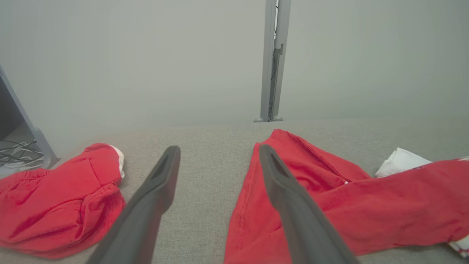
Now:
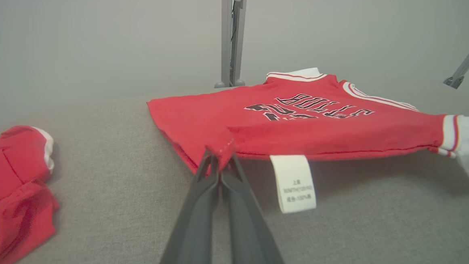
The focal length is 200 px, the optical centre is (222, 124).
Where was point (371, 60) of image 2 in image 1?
[417, 99]
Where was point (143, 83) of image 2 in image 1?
[190, 117]
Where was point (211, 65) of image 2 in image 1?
[252, 102]
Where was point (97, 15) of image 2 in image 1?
[160, 61]
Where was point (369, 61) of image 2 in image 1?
[415, 100]
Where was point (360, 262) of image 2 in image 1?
out of view
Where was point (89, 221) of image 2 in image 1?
hidden
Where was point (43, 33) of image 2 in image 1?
[118, 74]
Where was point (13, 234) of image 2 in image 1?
[93, 223]
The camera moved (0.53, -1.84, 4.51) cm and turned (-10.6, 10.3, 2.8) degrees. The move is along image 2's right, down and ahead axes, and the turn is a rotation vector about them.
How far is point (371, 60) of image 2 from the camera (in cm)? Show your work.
Same point in image 1: (417, 99)
Lens distortion: too large to triangulate
Depth by eye ≈ 74.2 cm
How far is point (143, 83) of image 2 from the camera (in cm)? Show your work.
Same point in image 1: (190, 117)
Lens distortion: small
Corrected for the turn = (190, 117) rotated by (10.6, -10.3, -2.8) degrees = (149, 81)
Disparity in x = 149 − 143 = 6 px, too small to triangulate
Depth by eye ≈ 67.1 cm
